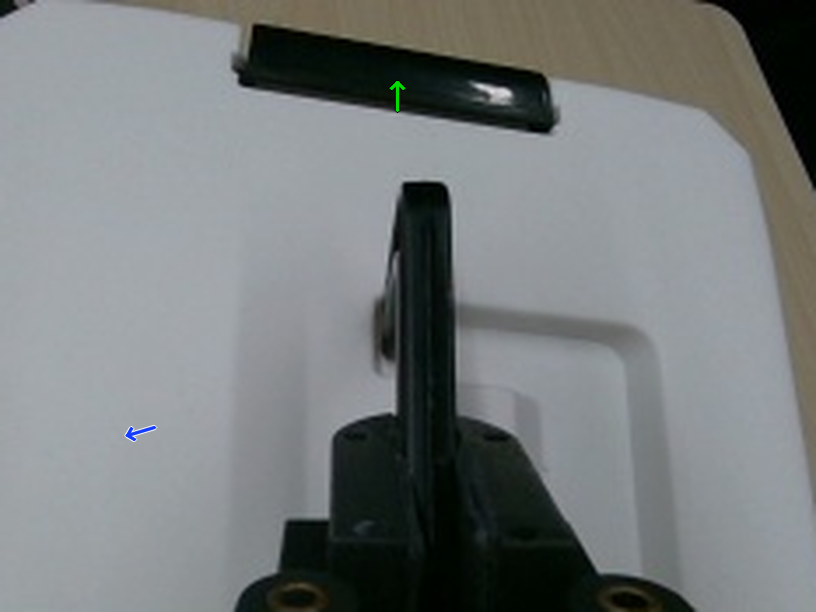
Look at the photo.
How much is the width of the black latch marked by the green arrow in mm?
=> 12 millimeters
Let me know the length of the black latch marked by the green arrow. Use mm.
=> 65 millimeters
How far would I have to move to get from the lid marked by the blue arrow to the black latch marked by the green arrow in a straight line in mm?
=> 89 millimeters
